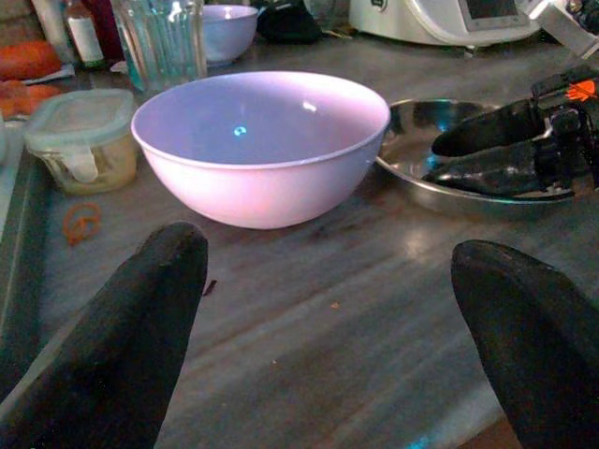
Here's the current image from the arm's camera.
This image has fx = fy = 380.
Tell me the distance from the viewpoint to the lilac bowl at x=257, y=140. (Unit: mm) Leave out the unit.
270
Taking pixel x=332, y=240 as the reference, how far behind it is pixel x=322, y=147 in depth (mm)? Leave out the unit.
42
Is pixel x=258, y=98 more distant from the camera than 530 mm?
nope
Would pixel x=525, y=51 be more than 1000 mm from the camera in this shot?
nope
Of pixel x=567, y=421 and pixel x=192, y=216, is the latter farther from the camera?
yep
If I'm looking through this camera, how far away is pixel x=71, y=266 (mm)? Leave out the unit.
207
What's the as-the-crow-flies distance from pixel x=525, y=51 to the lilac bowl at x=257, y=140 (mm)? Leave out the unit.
533
